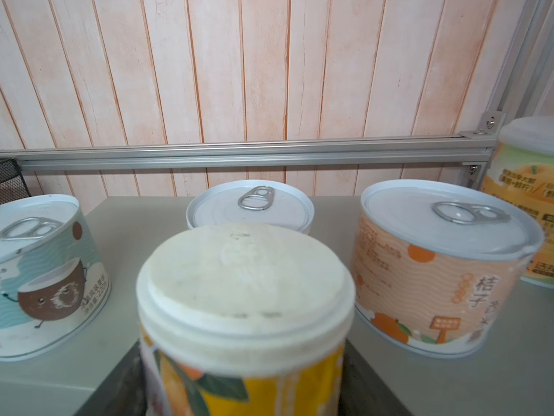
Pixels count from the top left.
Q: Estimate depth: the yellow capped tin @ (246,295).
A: 2.4 inches
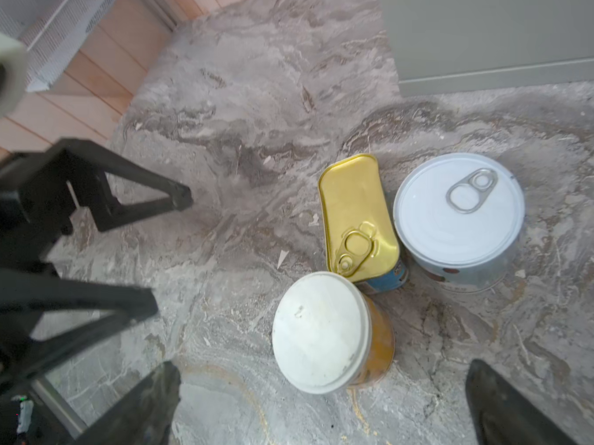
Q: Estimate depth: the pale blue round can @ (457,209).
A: 7.0 inches
